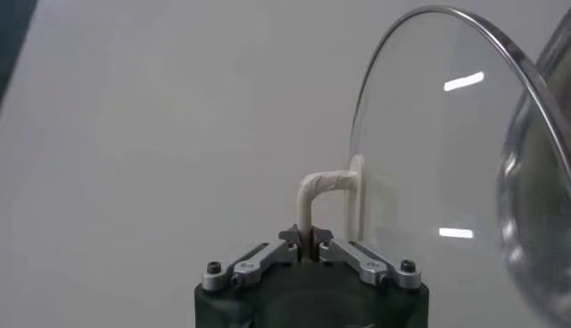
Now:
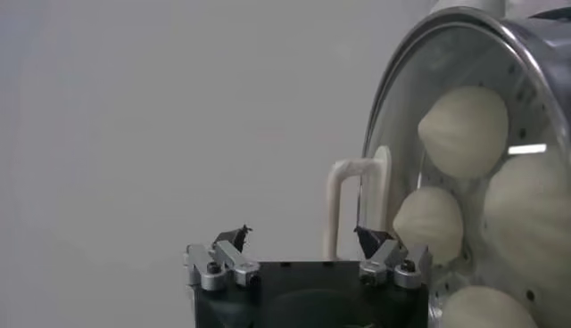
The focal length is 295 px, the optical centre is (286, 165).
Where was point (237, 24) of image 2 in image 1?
[372, 0]
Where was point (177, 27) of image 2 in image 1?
out of view
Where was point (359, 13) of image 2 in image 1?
out of view
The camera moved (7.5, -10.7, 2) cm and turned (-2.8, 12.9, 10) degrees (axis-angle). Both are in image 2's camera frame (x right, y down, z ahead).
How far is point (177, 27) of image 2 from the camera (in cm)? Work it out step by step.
In image 1: out of view, so can't triangulate
Depth ≈ 58.8 cm
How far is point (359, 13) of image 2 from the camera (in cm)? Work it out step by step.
In image 1: out of view, so can't triangulate
Depth ≈ 60.4 cm
